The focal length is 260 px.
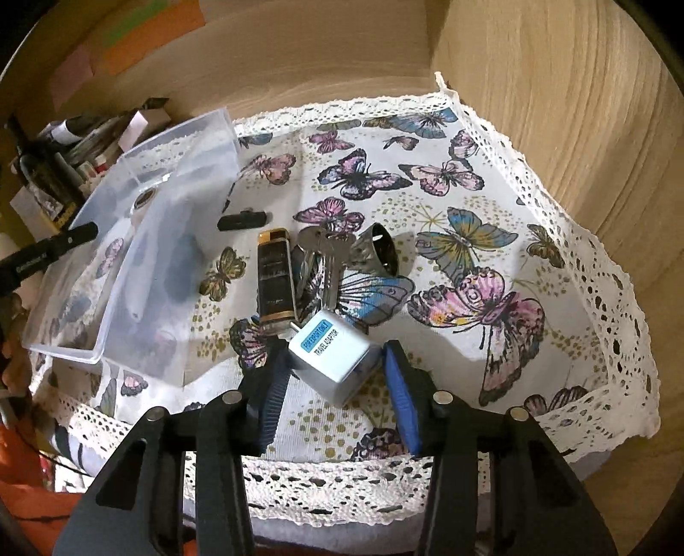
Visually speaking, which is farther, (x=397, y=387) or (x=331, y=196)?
(x=331, y=196)

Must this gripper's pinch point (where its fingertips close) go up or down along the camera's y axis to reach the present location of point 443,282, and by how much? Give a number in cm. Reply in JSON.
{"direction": "up", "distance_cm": 3.7}

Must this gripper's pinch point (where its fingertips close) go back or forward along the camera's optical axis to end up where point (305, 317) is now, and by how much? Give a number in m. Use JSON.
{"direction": "forward", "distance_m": 0.025}

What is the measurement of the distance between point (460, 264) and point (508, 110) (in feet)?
0.51

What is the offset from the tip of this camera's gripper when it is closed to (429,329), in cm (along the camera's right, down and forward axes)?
(5.1, -1.1, 0.8)

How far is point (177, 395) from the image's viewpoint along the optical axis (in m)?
0.13

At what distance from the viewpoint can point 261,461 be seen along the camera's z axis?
108 millimetres

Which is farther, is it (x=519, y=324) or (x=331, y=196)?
(x=331, y=196)

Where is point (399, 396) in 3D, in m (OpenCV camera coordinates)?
(0.023, 0.041, 0.087)

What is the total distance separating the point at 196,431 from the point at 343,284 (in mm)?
119

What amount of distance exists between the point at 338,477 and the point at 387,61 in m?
0.47

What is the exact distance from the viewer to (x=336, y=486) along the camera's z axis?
97 mm

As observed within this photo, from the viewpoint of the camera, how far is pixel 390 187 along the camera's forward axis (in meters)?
0.21

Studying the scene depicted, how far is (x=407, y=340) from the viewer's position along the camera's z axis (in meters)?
0.14

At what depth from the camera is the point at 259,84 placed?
0.31 m

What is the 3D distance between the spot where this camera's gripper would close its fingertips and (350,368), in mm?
30

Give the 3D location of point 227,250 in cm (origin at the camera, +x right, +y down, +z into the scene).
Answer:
(-8.5, -2.5, 19.4)

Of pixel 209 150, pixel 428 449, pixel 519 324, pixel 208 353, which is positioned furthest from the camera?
pixel 209 150

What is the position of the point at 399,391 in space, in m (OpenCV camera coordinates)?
(0.023, 0.040, 0.089)

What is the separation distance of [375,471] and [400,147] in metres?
0.27

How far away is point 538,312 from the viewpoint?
12.6 cm

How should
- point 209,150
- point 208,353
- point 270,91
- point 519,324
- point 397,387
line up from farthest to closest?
point 270,91, point 209,150, point 208,353, point 519,324, point 397,387

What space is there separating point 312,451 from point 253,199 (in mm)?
209

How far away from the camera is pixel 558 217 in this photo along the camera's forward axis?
0.14 m

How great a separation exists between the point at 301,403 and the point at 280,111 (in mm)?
338

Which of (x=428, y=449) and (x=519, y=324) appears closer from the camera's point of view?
(x=428, y=449)

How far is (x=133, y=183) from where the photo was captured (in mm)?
292
